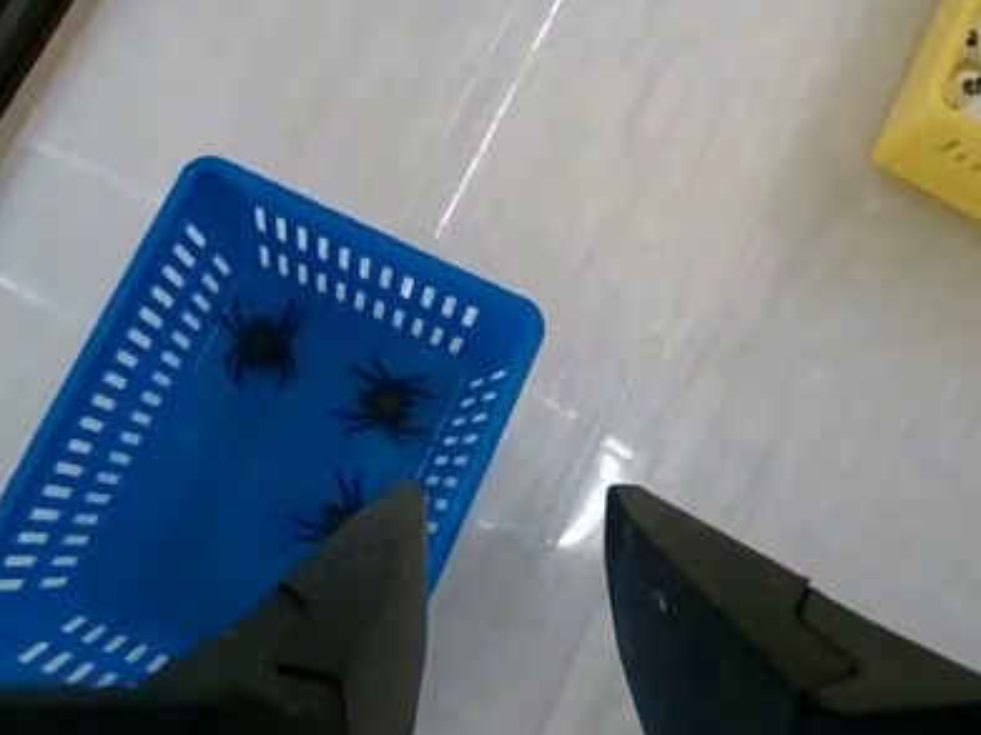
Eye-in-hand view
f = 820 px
The sideways direction that takes the gripper away from the small black spider at (264, 334) is right.
In image terms, to be aligned with the gripper, the blue basket at (141, 543) must travel to the right.
Vertical direction of the blue basket at (141, 543) from the small black spider at (264, 334) in the frame: down
